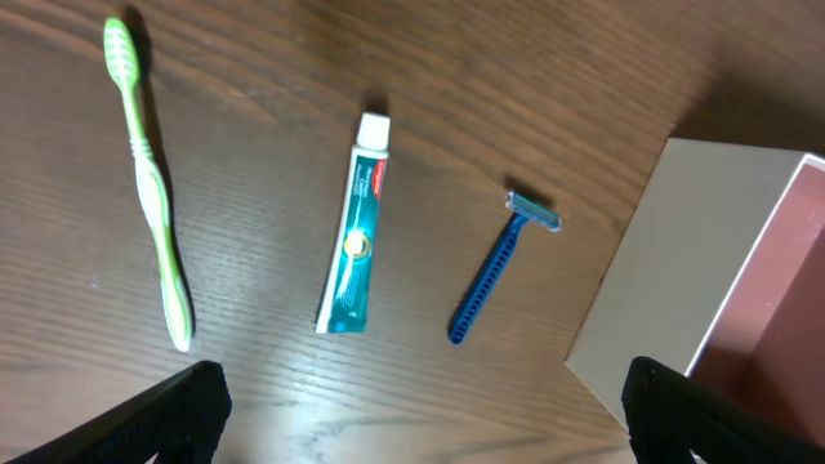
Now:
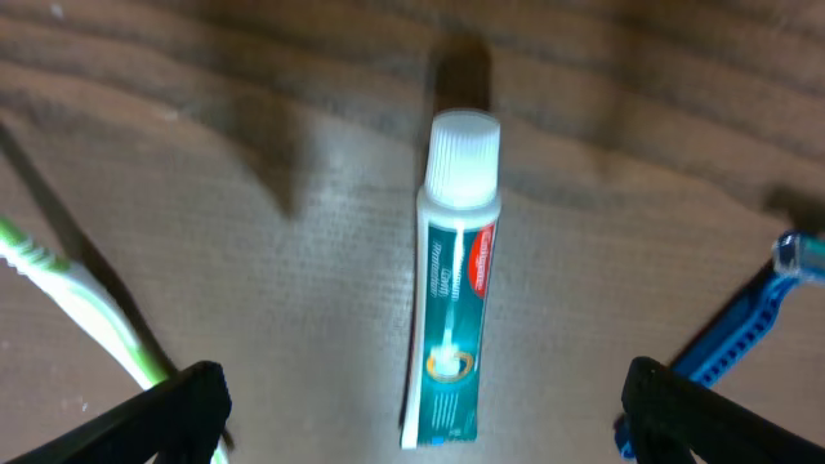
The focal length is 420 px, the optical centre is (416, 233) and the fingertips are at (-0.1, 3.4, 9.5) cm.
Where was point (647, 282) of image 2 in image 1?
[458, 221]
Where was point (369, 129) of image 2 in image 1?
[333, 118]
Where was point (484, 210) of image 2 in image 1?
[381, 151]
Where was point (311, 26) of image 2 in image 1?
[316, 69]
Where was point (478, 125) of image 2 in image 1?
[381, 116]
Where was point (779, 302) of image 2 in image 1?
[516, 234]
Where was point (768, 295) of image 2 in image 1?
[511, 230]
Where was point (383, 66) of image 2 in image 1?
[343, 92]
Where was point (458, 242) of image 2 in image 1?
[369, 165]
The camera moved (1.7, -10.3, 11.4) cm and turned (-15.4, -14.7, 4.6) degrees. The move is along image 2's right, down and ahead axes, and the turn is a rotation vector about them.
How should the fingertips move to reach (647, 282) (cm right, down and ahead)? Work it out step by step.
Same point in image 1: (458, 221)
Lens distortion: small
Corrected for the turn = (458, 221) rotated by (15.4, 14.7, -4.6) degrees = (572, 91)
Parallax in y = 91 - 282 = -191 px
Pixels from centre = 91 - 233 = -142 px
Depth = (focal length * move down - pixels from centre * move ahead) / parallax = (420 * (-10.3) - (-142) * 11.4) / (-191) = (-4326 - (-1618.8)) / (-191) = -2707.2 / (-191) = 14.2 cm
Right of the camera = (x - centre x) * depth / focal length = (647 - 416) * 14.2 / 420 = 7.8 cm
Down from the camera = (y - centre y) * depth / focal length = (282 - 233) * 14.2 / 420 = 1.7 cm
From the fingertips = (right, down, depth) - fingertips = (7.8, 1.7, 14.2) - (-0.1, 3.4, 9.5) = (7.9, -1.7, 4.7) cm
Would the fingertips close on that exact spot? no
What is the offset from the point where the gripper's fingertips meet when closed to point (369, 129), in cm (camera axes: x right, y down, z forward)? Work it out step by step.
Same point in image 1: (333, 118)
Lens distortion: small
Corrected for the turn = (333, 118) rotated by (15.4, 14.7, -4.6) degrees = (424, -9)
Parallax in y = -9 - 129 = -138 px
Pixels from centre = -9 - 233 = -242 px
Depth = (focal length * move down - pixels from centre * move ahead) / parallax = (420 * (-10.3) - (-242) * 11.4) / (-138) = (-4326 - (-2758.8)) / (-138) = -1567.2 / (-138) = 11.4 cm
Right of the camera = (x - centre x) * depth / focal length = (369 - 416) * 11.4 / 420 = -1.3 cm
Down from the camera = (y - centre y) * depth / focal length = (129 - 233) * 11.4 / 420 = -2.8 cm
From the fingertips = (right, down, depth) - fingertips = (-1.3, -2.8, 11.4) - (-0.1, 3.4, 9.5) = (-1.2, -6.2, 1.9) cm
Would the fingertips close on that exact spot? no
